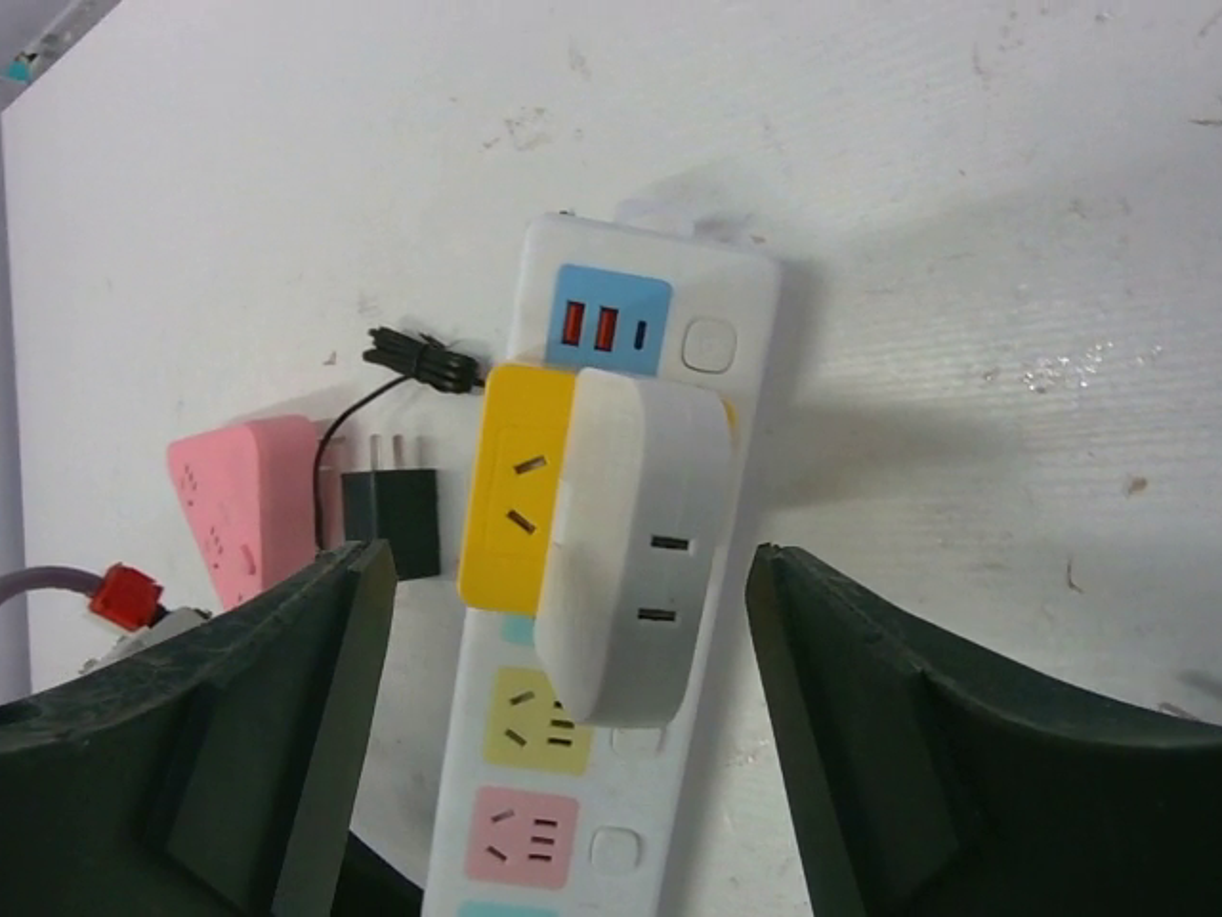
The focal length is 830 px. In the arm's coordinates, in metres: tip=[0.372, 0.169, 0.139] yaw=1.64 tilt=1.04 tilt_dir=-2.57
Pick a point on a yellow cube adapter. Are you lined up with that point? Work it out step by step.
Yellow cube adapter: pixel (508, 507)
Going straight down, the gripper lands at: (851, 512)
Offset right in the image ≈ -0.034 m
Offset up in the image ≈ 0.006 m
Image right, in the arm's axes = (cos(yaw), sin(yaw)) = (cos(1.64), sin(1.64)) = (-0.069, 0.998)
Image up, in the arm's axes = (-sin(yaw), cos(yaw)) = (-0.998, -0.069)
Move = offset right × image right + offset up × image up = -0.034 × (-0.069, 0.998) + 0.006 × (-0.998, -0.069) = (-0.004, -0.034) m
Target = tip + move = (0.372, 0.169) + (-0.004, -0.034) = (0.368, 0.135) m
Length of the move = √((-0.004)² + (-0.034)²) = 0.034 m
Lined up (within 0.02 m)? 0.034 ≥ 0.02, so no
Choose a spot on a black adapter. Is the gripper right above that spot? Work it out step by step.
Black adapter: pixel (390, 497)
Going straight down, the gripper lands at: (851, 512)
Offset right in the image ≈ -0.190 m
Offset up in the image ≈ -0.002 m
Image right, in the arm's axes = (cos(yaw), sin(yaw)) = (cos(1.64), sin(1.64)) = (-0.069, 0.998)
Image up, in the arm's axes = (-sin(yaw), cos(yaw)) = (-0.998, -0.069)
Move = offset right × image right + offset up × image up = -0.190 × (-0.069, 0.998) + (-0.002) × (-0.998, -0.069) = (0.015, -0.189) m
Target = tip + move = (0.372, 0.169) + (0.015, -0.189) = (0.387, -0.020) m
Length of the move = √(0.015² + (-0.189)²) = 0.190 m
Lined up (within 0.02 m)? 0.190 ≥ 0.02, so no
